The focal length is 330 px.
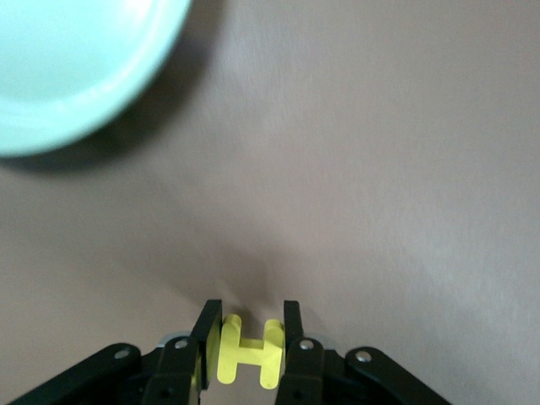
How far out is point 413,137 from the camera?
0.17 metres

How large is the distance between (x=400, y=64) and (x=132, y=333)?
0.21 metres

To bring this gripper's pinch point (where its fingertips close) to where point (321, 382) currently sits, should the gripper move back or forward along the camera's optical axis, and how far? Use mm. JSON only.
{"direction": "back", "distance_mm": 73}

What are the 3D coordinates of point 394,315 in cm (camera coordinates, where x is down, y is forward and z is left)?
(5.9, 17.7, -6.6)

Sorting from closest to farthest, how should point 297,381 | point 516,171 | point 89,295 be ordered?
point 297,381 < point 516,171 < point 89,295

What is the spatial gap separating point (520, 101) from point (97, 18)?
0.718 feet

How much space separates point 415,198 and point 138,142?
5.93 inches

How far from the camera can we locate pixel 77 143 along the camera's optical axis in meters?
0.18

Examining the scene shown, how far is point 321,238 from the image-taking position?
0.577 ft

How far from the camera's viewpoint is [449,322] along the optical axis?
0.17 meters

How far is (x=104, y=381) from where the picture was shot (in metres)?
0.10

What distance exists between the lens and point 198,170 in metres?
0.18

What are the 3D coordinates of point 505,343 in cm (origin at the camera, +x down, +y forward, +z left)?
(7.4, 17.4, -12.5)

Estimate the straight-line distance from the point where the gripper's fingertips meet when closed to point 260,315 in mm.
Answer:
18

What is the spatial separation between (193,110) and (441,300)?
0.548ft

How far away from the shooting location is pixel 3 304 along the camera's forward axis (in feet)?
0.63

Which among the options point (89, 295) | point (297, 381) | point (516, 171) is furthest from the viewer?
point (89, 295)

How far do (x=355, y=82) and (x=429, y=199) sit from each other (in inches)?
2.83

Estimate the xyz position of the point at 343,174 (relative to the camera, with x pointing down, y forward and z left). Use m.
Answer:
(-0.017, 0.172, -0.037)

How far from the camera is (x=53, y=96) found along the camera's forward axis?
17.1 cm

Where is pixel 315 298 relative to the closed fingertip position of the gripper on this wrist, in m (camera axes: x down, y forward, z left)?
(-0.012, 0.015, -0.034)

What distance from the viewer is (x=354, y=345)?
18.0 cm

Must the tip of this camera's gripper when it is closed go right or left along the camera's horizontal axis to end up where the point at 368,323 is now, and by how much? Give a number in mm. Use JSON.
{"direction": "right", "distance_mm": 63}

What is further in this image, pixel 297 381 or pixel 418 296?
pixel 418 296

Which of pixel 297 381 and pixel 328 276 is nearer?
pixel 297 381
